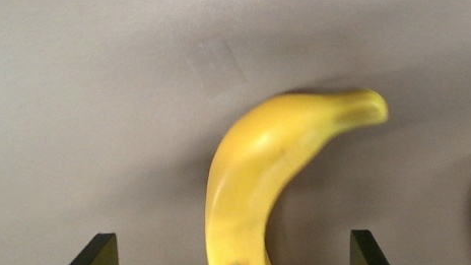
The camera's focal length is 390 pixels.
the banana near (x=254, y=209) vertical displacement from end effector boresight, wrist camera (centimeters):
up by 0.3
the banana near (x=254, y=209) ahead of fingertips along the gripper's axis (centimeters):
2.6
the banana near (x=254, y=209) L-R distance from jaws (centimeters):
right by 0.7
